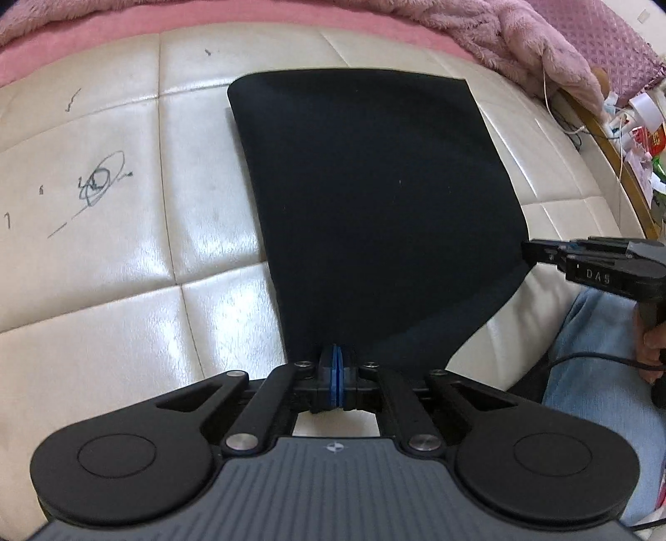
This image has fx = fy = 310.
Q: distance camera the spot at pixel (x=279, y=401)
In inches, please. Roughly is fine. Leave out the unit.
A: 3
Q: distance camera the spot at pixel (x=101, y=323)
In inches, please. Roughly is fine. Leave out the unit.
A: 5
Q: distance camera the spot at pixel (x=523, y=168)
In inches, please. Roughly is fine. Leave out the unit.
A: 13
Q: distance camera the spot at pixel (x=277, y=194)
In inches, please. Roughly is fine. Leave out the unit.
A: 8
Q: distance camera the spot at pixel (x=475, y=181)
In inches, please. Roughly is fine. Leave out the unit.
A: 10
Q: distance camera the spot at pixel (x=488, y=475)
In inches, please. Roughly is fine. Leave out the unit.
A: 2
